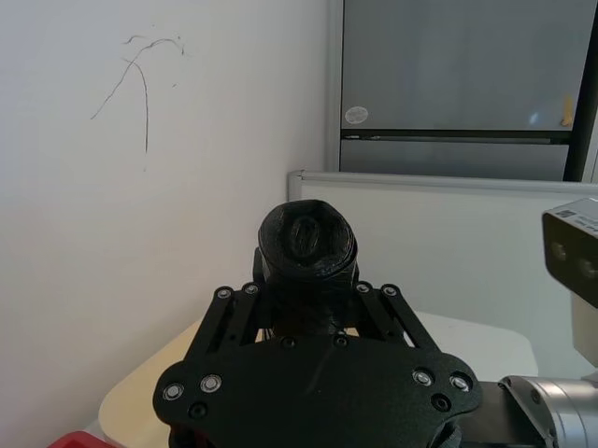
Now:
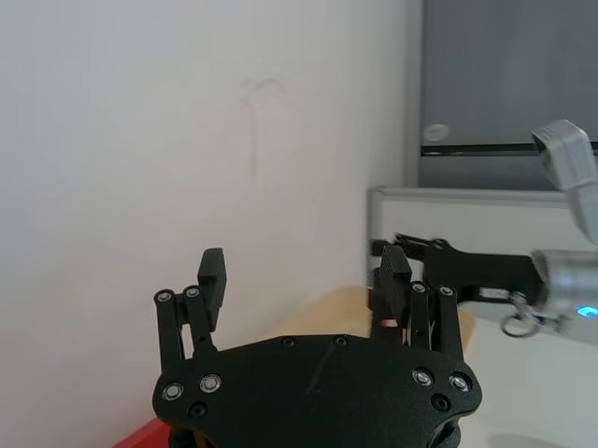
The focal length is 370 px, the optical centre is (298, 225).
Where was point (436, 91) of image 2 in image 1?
[356, 73]
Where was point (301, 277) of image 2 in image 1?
[214, 269]
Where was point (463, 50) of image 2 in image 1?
[382, 33]
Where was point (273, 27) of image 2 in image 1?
out of view
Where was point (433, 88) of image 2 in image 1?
[352, 70]
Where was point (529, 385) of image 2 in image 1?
hidden
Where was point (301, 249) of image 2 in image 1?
[213, 238]
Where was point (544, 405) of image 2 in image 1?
hidden
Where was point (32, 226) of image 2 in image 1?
out of view
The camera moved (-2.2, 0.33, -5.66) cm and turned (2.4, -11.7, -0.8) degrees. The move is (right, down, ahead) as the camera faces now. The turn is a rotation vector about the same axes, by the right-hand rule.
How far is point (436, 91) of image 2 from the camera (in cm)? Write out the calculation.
Same point in image 1: (356, 73)
Lens distortion: small
Without the rotation = (356, 73) rotated by (-2.4, 11.7, 0.8) degrees = (438, 84)
Shift in y = 84 - 91 = -7 px, too small to triangulate
Estimated depth ~ 110.8 cm
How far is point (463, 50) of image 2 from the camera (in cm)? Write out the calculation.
Same point in image 1: (382, 33)
Lens distortion: small
Without the rotation = (382, 33) rotated by (-2.4, 11.7, 0.8) degrees = (467, 41)
Shift in y = 41 - 50 = -9 px, too small to triangulate
Estimated depth ~ 106.1 cm
